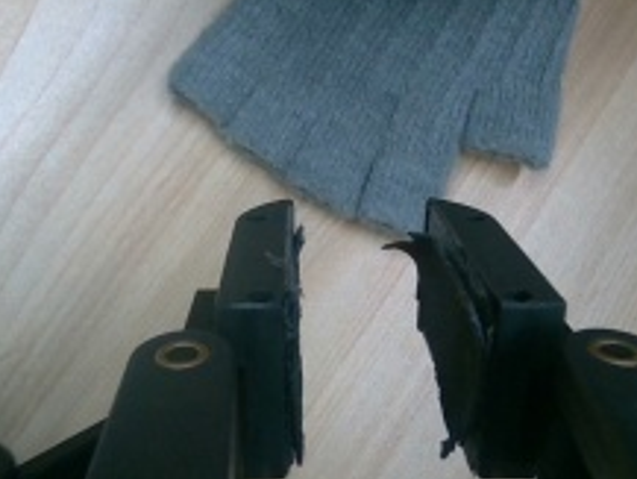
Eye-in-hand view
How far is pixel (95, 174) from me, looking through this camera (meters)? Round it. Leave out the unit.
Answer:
0.19
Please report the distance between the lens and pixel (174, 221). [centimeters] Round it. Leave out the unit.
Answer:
19
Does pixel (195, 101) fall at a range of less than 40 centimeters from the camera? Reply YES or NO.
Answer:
YES
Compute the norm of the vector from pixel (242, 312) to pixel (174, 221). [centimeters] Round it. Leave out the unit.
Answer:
11
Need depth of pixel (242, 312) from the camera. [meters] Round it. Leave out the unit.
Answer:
0.08
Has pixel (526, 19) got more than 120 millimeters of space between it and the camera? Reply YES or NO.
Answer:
YES
